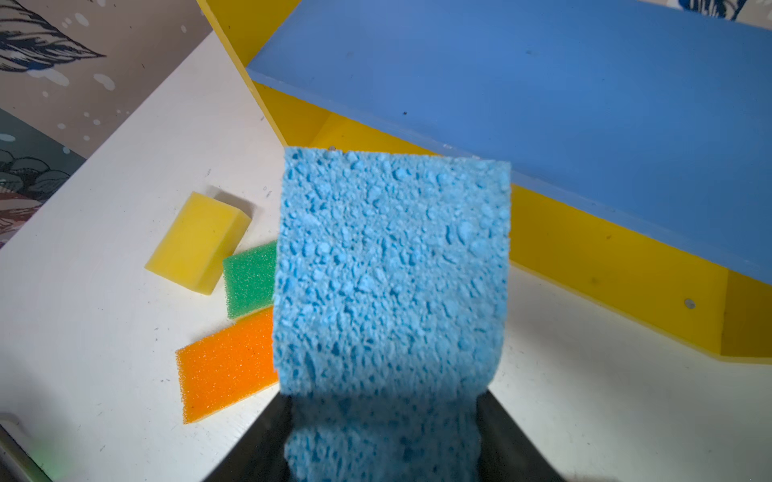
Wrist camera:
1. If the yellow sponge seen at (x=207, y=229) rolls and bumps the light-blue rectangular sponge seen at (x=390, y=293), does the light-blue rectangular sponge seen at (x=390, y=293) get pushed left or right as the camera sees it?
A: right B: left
A
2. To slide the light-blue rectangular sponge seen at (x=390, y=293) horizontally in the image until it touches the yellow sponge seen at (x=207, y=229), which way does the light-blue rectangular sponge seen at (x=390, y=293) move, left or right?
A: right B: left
B
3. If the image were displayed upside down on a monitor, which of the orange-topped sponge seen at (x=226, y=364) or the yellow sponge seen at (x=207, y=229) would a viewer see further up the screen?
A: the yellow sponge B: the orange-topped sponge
B
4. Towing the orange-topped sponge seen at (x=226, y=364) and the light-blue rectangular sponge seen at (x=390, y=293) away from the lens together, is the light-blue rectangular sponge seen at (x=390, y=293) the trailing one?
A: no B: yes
B
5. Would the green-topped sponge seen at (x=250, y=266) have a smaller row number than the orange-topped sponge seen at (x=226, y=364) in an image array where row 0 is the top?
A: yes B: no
A
